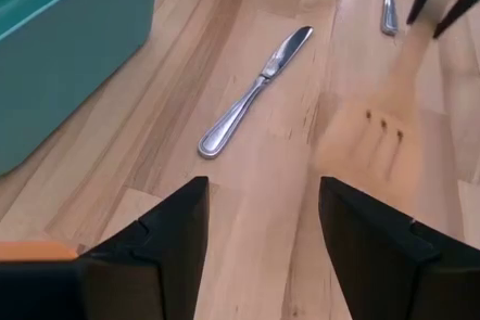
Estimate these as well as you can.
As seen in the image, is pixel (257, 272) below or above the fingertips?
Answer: below
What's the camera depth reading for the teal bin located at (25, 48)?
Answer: around 0.200 m
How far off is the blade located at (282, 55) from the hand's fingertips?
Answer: around 0.285 m
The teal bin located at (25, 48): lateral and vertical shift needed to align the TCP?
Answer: 0.130 m to the left and 0.034 m up
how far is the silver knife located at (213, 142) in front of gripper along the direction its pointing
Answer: around 0.179 m
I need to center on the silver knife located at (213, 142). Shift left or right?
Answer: left
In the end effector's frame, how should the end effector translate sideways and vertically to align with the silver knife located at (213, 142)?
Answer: 0.028 m to the left and 0.052 m down
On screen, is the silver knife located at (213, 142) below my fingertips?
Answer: no
